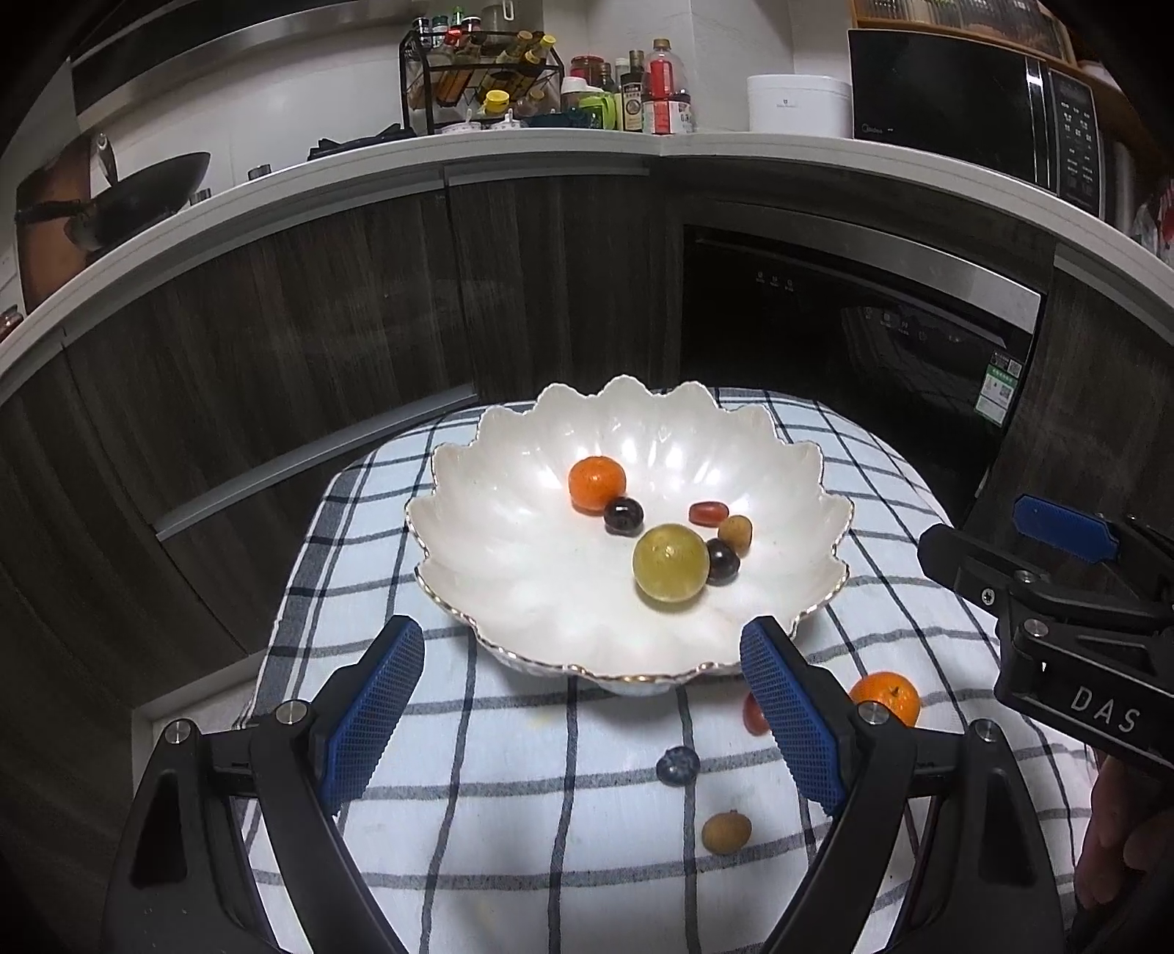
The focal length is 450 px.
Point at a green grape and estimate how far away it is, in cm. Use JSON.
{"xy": [670, 558], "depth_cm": 25.3}
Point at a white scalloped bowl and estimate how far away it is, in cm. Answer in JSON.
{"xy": [532, 571], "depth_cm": 30.6}
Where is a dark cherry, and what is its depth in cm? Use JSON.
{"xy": [621, 514], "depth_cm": 31.7}
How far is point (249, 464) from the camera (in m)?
0.524
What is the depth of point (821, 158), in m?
0.378
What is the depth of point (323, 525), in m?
0.347
